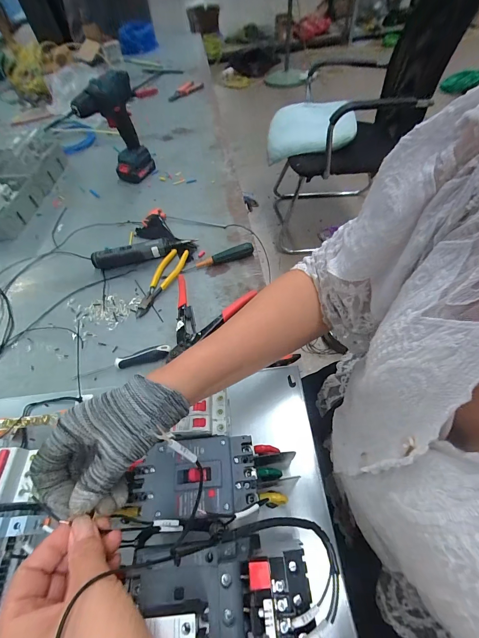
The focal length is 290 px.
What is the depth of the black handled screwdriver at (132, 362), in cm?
47.2
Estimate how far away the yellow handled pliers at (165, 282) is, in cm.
56.8
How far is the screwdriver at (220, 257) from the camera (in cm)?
59.0
